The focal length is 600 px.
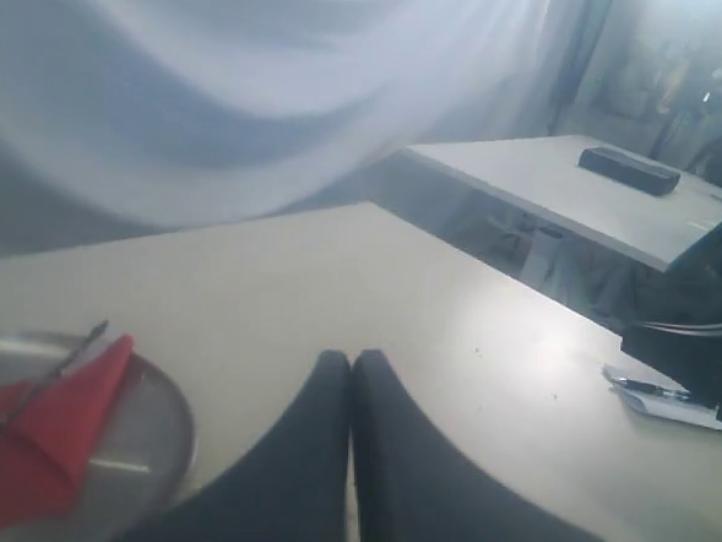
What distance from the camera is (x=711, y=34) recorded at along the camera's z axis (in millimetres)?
2407

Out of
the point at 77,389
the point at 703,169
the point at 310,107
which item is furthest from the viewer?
the point at 703,169

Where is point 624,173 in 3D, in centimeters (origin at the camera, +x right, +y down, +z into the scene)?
(75.8, -28.1, 174.4)

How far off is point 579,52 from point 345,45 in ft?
5.210

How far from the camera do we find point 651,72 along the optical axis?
260.0 cm

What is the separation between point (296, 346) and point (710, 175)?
1.899m

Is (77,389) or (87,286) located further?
(87,286)

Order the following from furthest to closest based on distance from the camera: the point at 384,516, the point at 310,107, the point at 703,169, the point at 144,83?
the point at 703,169, the point at 310,107, the point at 144,83, the point at 384,516

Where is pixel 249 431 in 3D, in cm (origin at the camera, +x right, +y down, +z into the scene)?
(-9.3, 13.3, 50.9)

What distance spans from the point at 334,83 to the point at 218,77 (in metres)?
0.349

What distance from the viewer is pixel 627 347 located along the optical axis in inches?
17.41

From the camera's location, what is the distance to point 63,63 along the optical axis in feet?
3.023

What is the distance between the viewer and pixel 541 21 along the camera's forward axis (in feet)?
7.041

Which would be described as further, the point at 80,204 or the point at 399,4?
the point at 399,4

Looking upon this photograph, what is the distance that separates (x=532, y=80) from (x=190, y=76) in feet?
5.306

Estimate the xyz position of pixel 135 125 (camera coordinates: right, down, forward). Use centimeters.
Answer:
(-40.0, -25.8, 106.2)

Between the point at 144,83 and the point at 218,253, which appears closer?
the point at 218,253

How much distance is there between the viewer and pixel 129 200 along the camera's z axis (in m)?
1.127

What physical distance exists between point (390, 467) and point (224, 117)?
121.8 cm

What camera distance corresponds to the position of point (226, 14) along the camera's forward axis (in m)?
1.104

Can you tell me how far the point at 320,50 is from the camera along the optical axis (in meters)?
1.334

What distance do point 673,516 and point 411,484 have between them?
22.51 inches

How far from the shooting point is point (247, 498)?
0.217 feet
